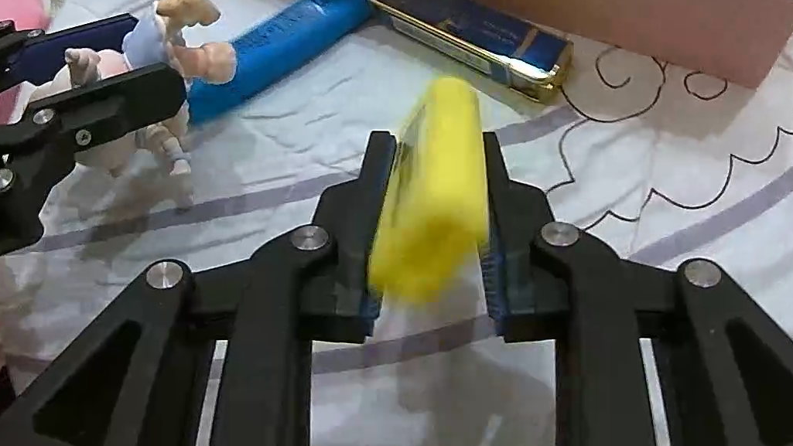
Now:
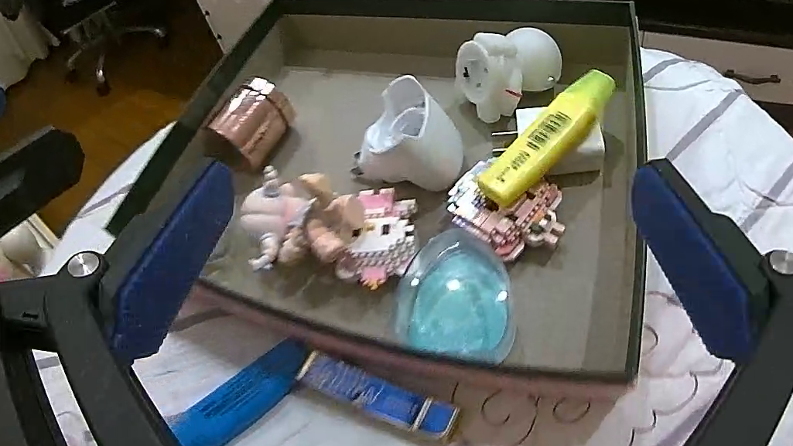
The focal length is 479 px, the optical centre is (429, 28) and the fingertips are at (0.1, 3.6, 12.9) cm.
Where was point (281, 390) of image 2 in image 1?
[344, 25]
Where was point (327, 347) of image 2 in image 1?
out of view
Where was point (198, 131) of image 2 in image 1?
out of view
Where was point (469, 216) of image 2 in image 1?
out of view
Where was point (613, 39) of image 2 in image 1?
out of view
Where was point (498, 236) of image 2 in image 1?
out of view
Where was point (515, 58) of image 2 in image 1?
out of view
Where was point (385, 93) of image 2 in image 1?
out of view
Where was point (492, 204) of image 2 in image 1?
out of view
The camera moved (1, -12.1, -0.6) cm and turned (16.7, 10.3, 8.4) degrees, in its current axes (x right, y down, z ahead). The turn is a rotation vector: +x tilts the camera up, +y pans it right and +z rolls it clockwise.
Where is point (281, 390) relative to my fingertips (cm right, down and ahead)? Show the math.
Match in image 1: (344, 25)
Lens distortion: too large to triangulate
Estimated depth ≈ 17.7 cm
Right of the camera ≈ -7.3 cm
Down from the camera ≈ 17.8 cm
From the fingertips = (right, down, depth) - fingertips = (-7.3, 17.8, 17.7) - (0.1, 3.6, 12.9) = (-7.4, 14.2, 4.8) cm
Is that point where the fingertips would close? no
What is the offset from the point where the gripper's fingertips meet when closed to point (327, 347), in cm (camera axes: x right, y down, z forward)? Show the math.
Match in image 1: out of view, so can't triangulate
Estimated depth ≈ 18.4 cm
Right of the camera ≈ -4.8 cm
Down from the camera ≈ 14.9 cm
From the fingertips = (right, down, depth) - fingertips = (-4.8, 14.9, 18.4) - (0.1, 3.6, 12.9) = (-4.9, 11.3, 5.5) cm
Is that point where the fingertips would close? no
